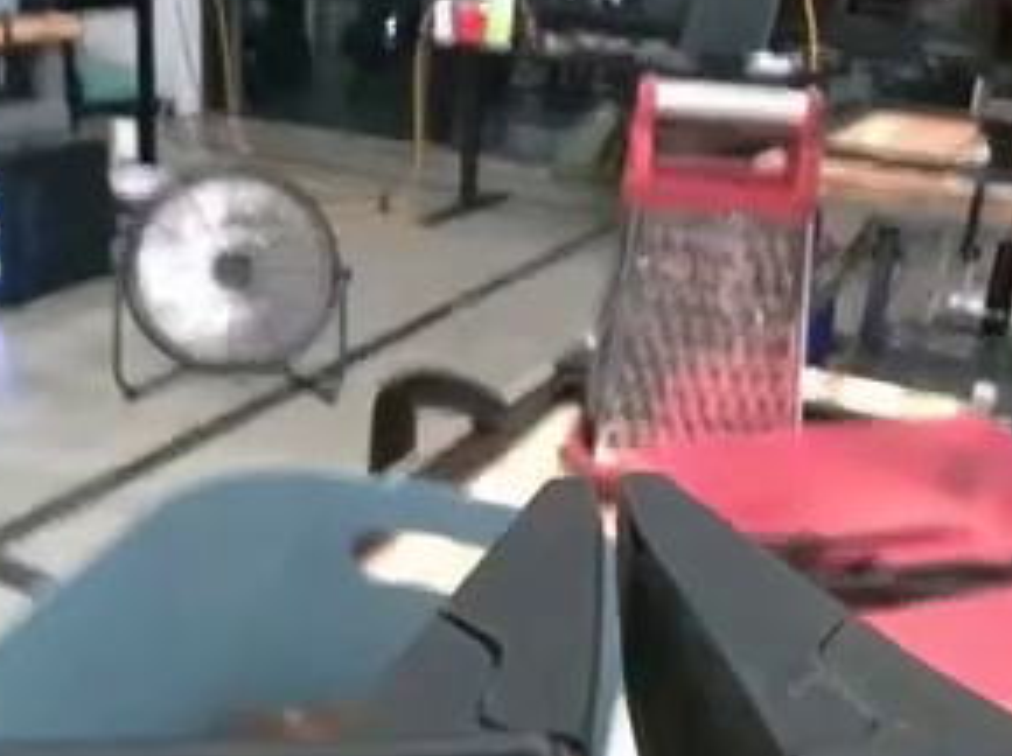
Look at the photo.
What length does the handle at (691, 183) have? Measure in cm. Roughly is fine. Answer in a sentence.
Lengthwise, the handle at (691, 183) comes in at around 11 centimeters.
Tell me how far into the scene the handle at (691, 183) sits, measured from the camera. Measure in cm. Roughly is fine. Answer in a sentence.
The handle at (691, 183) sits 66 centimeters from the camera.
